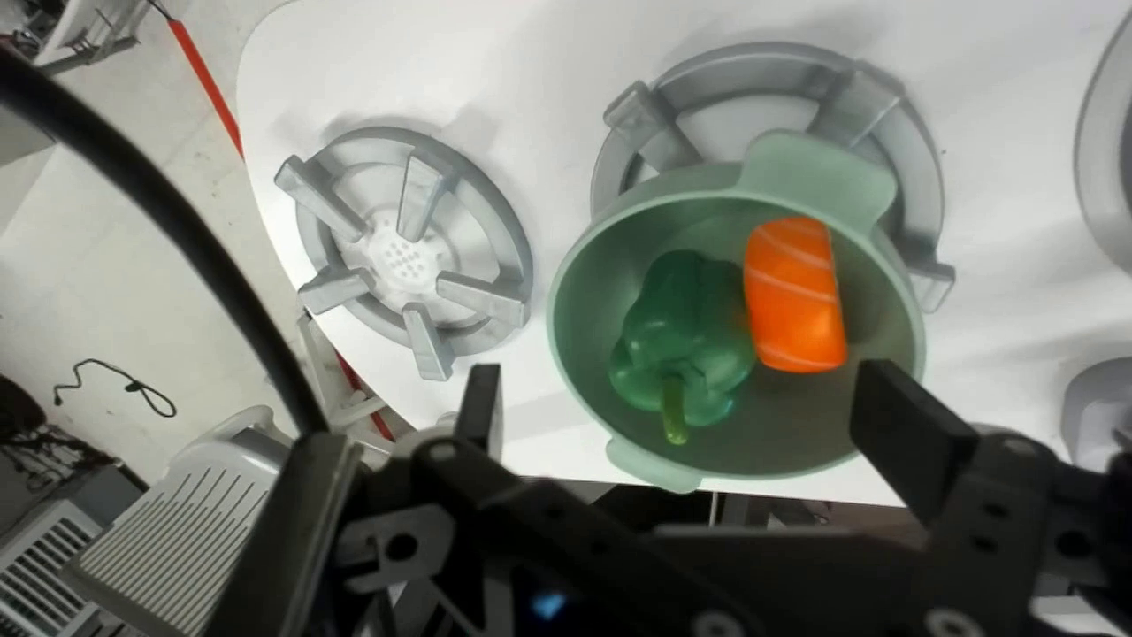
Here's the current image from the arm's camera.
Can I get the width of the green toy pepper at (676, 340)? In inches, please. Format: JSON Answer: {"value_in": 1.8}
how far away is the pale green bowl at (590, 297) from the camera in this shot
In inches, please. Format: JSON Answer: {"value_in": 9.5}
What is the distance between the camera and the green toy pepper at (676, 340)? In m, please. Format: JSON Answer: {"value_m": 0.206}
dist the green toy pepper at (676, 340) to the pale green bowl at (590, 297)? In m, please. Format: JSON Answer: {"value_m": 0.047}
